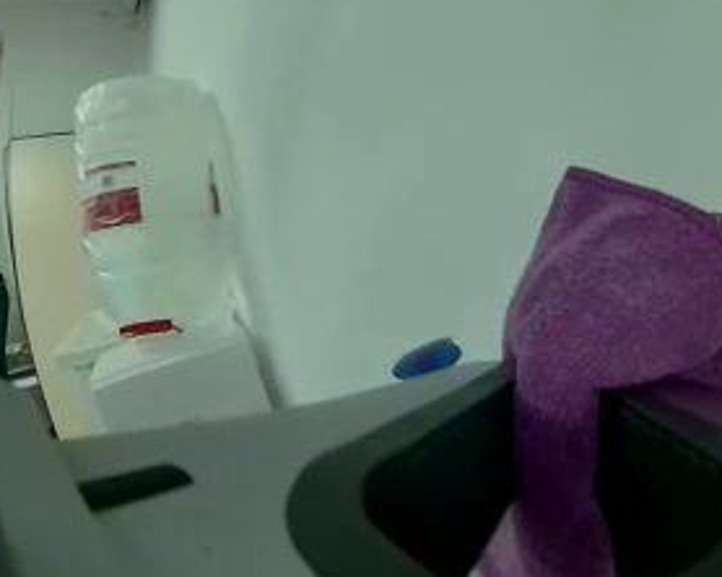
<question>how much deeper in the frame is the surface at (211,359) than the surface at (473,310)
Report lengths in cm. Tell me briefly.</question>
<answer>Around 52.1 centimetres deeper.</answer>
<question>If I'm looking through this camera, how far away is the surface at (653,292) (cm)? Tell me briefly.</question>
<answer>Close to 7.5 centimetres.</answer>
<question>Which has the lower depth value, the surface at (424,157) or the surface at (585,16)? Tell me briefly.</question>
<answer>Going with the surface at (585,16).</answer>
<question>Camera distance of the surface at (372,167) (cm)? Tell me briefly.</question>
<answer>Estimated at 29.8 centimetres.</answer>
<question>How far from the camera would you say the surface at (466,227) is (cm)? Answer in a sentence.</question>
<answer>I'd estimate 22.6 centimetres.</answer>
